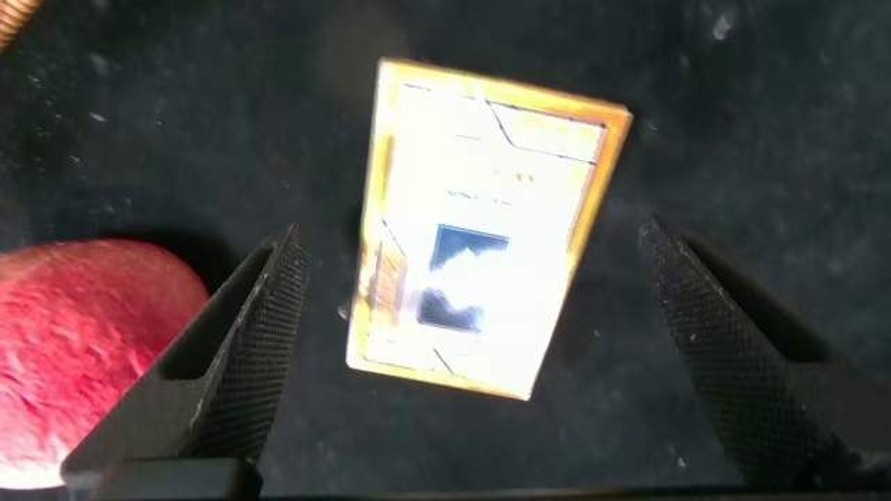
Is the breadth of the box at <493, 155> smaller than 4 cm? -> no
